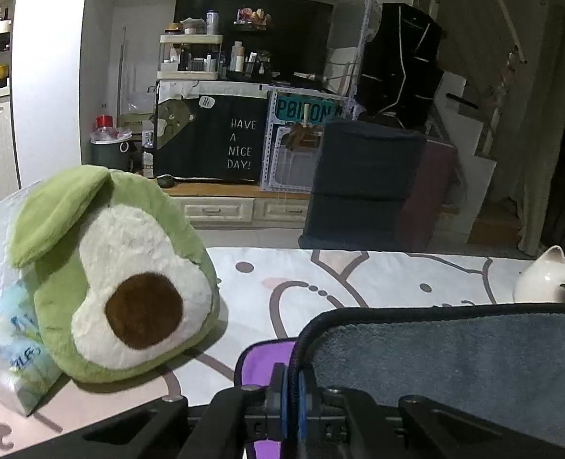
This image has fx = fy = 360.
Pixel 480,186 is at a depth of 2255 millimeters.
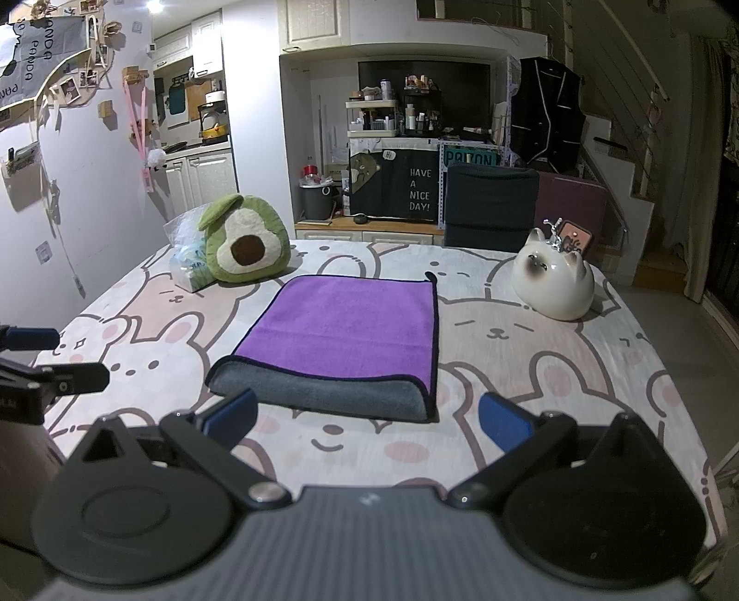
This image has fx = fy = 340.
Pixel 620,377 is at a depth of 407 millimeters.
